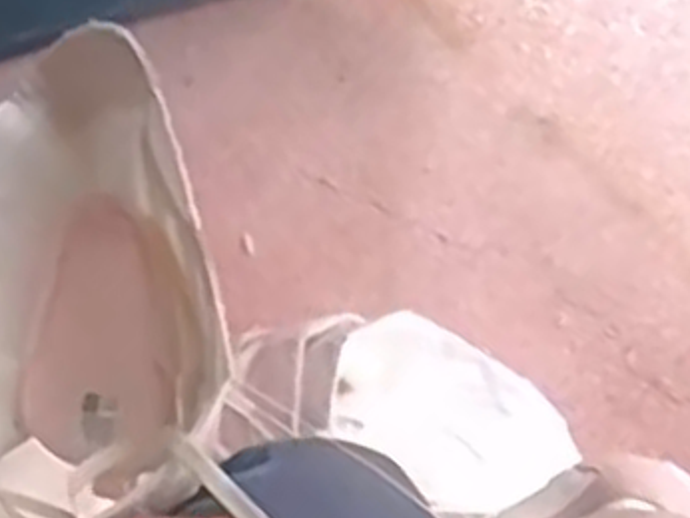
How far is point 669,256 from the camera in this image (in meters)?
1.020

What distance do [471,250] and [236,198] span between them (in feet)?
0.575

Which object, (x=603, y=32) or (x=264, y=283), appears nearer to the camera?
(x=264, y=283)

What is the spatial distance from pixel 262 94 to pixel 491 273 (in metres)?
0.225

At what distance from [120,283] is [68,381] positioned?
0.054 m

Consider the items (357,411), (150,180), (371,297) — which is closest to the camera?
(150,180)

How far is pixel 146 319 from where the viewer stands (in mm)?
583

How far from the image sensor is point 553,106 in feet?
3.528

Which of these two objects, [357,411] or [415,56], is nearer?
[357,411]

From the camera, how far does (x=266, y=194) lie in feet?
3.348

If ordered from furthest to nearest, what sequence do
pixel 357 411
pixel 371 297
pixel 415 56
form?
pixel 415 56 → pixel 371 297 → pixel 357 411

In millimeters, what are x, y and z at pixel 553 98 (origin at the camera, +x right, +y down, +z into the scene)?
(161, -123, 1078)

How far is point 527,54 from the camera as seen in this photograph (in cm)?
109.7

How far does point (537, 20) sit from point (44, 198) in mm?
589

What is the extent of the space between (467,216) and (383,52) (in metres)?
0.156

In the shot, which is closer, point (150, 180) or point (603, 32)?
point (150, 180)

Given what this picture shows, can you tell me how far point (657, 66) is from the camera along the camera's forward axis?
1.097m

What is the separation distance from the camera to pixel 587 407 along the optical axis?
3.160ft

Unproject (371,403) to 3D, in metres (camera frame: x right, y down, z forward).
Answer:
(0.017, 0.094, 0.891)

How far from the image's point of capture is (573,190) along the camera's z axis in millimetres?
1036

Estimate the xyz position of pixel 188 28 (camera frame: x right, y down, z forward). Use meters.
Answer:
(-0.120, -0.175, 1.076)

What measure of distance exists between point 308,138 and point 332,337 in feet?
0.848

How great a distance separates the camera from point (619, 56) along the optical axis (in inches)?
43.37
